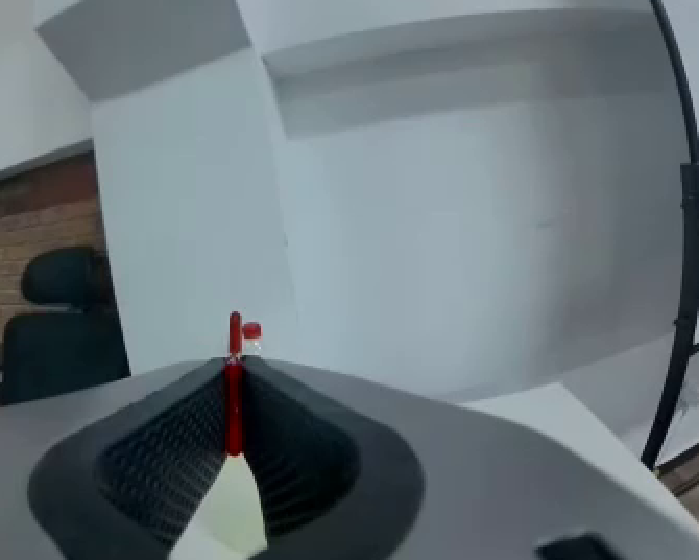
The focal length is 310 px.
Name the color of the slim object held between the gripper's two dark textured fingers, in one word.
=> Red
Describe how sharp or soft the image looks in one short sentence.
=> The image is somewhat soft and lacks fine detail.
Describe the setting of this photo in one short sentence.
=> It is an indoor room with plain white walls and a brick area at the left.
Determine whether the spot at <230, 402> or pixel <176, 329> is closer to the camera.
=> the spot at <230, 402>
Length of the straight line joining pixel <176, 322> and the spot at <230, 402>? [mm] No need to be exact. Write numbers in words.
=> five hundred forty-five millimetres
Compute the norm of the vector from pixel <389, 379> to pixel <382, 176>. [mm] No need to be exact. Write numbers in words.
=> four hundred sixty-seven millimetres
